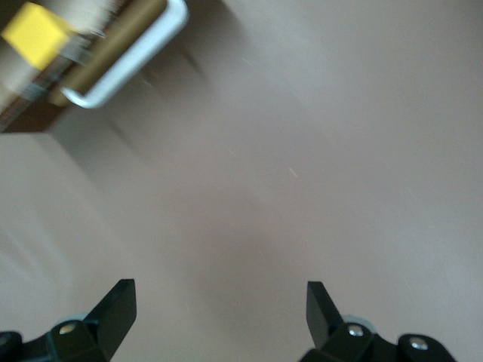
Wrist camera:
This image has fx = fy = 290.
The white handle near (171, 20) lies to the gripper's left.
To reach the yellow block near (38, 33), the hand has to go left.
The fingertips would draw level with the yellow block near (38, 33) after a forward move of 16.7 cm.
In the camera picture, the jaws need to travel toward the white handle near (171, 20) by going up.
